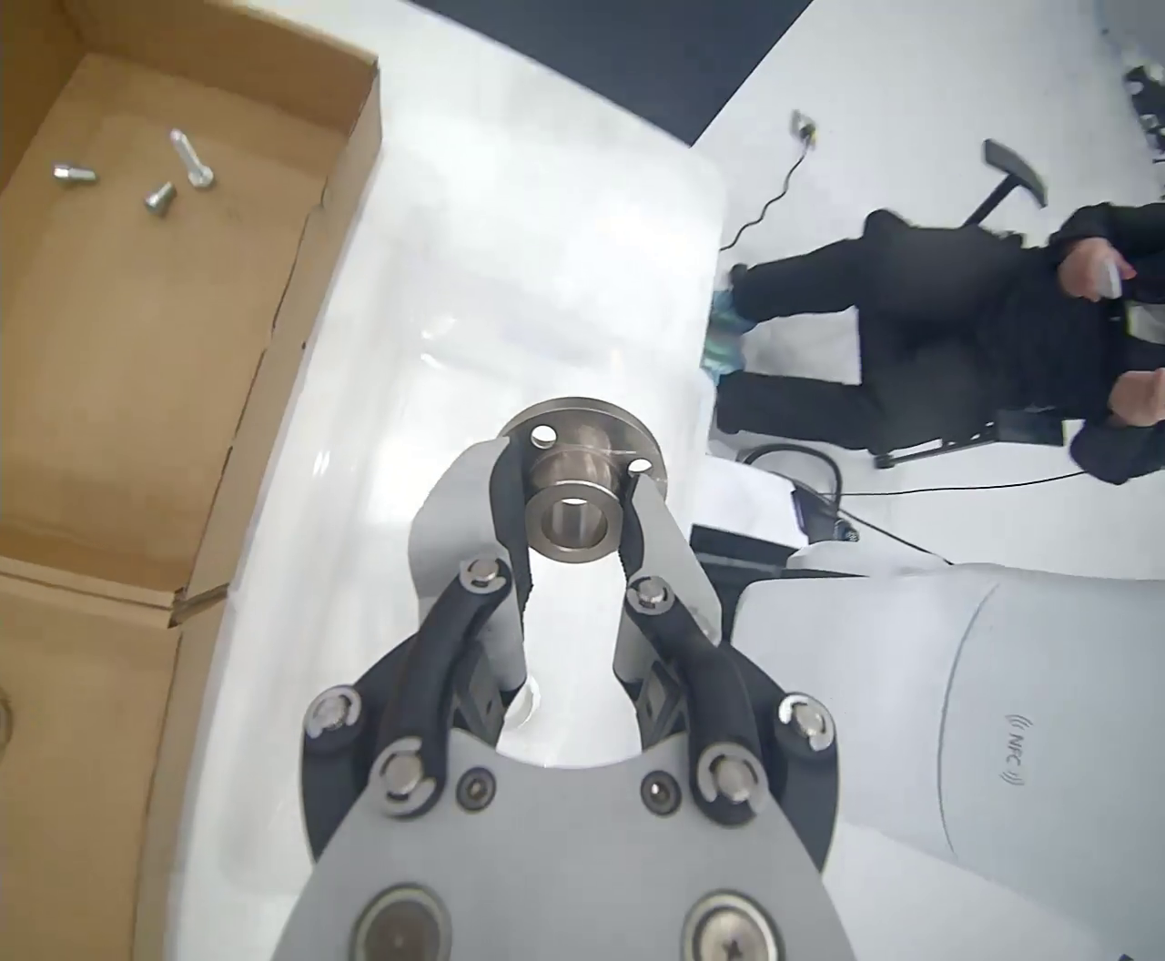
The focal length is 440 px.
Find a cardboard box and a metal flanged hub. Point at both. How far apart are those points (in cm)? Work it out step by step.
Cardboard box: pixel (151, 345), depth ≈ 24.5 cm
Metal flanged hub: pixel (584, 449), depth ≈ 11.8 cm
Offset in the image plane ≈ 26.4 cm
Depth offset = 24.5 - 11.8 = 12.7 cm
Distance = √(offset in the image plane² + depth offset²) = √(26.4² + 12.7²) = 29.3 cm
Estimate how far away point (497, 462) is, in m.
0.11
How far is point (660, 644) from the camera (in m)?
0.08
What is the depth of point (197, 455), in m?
0.25
